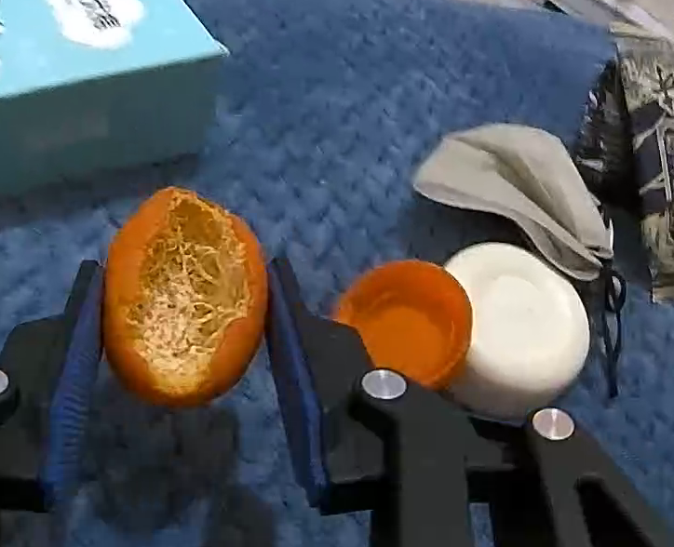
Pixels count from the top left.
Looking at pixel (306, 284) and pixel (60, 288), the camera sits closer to pixel (60, 288).
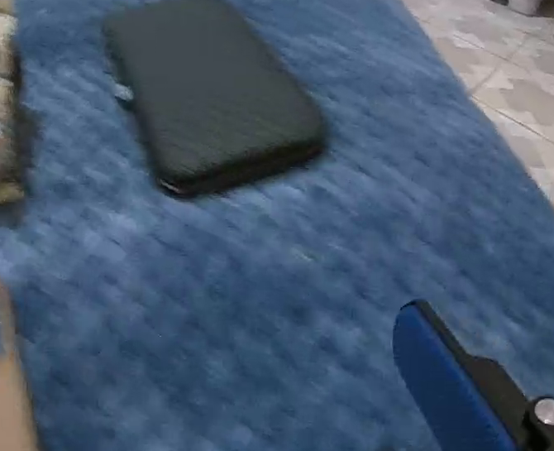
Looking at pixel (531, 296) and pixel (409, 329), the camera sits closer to pixel (409, 329).
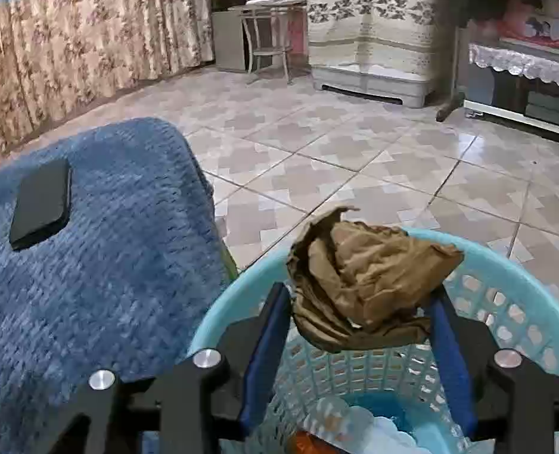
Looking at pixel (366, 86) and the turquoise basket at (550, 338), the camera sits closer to the turquoise basket at (550, 338).
